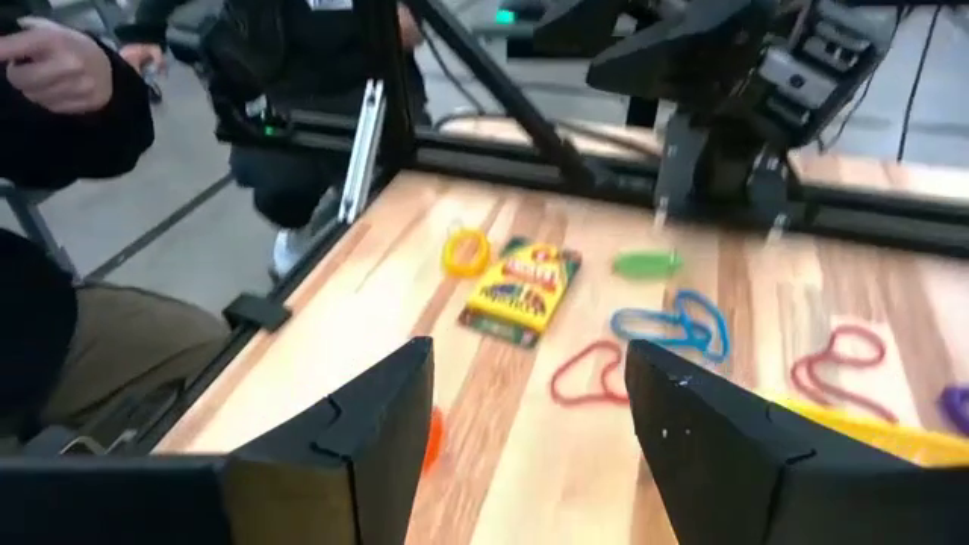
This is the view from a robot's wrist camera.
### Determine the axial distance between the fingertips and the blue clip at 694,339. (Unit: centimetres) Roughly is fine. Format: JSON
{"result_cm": 25}

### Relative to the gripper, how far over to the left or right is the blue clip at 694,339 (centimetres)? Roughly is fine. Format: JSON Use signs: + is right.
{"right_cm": 15}

